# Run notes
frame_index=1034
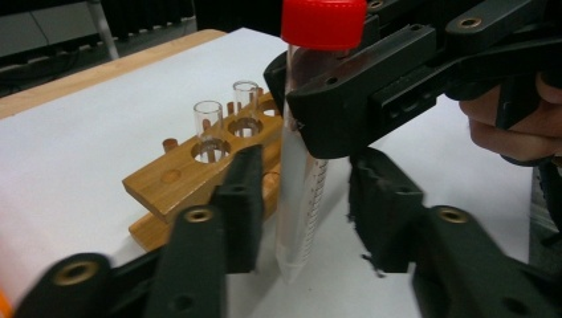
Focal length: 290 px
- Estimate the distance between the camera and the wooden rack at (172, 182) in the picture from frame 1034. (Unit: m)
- Somewhere near 0.146m.
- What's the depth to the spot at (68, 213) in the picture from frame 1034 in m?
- 0.230m.
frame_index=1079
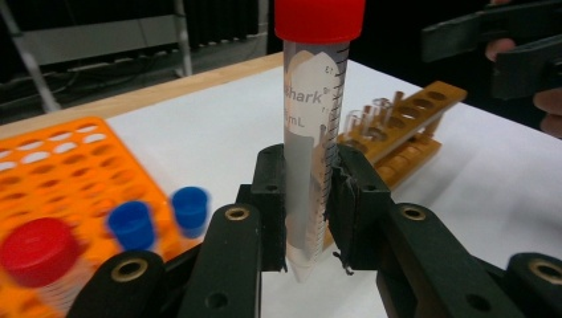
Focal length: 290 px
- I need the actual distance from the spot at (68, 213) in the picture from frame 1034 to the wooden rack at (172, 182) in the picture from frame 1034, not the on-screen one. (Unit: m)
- It comes to 0.147m.
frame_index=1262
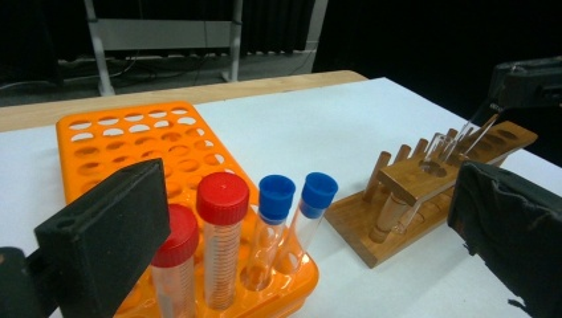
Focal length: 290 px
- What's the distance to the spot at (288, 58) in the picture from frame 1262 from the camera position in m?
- About 2.554m from the camera.
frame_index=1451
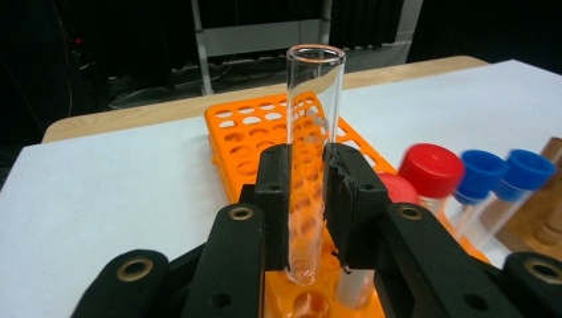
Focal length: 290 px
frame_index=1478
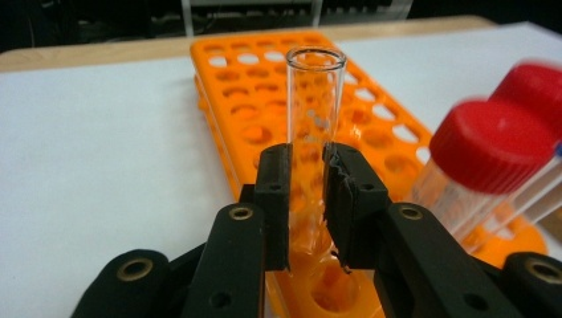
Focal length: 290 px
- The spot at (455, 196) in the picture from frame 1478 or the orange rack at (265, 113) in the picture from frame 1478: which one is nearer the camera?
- The nearer one is the spot at (455, 196) in the picture from frame 1478.
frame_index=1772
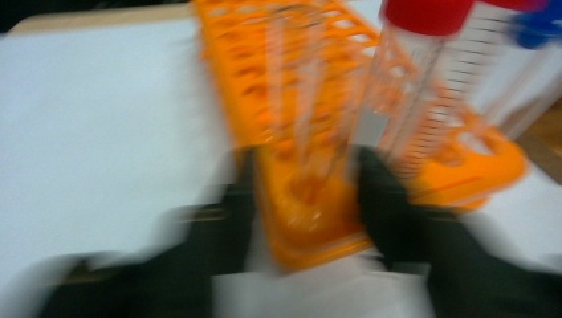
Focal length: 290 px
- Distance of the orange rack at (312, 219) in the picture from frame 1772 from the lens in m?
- About 0.107m.
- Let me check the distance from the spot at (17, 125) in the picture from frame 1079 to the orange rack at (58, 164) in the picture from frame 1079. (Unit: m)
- Estimated: 0.224m.
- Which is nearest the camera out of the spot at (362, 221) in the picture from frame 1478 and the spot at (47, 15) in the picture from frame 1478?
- The spot at (362, 221) in the picture from frame 1478, it seems.
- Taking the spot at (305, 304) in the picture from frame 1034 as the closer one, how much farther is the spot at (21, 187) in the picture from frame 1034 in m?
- By about 0.061m.
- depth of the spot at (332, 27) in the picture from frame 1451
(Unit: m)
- Somewhere near 2.233m.
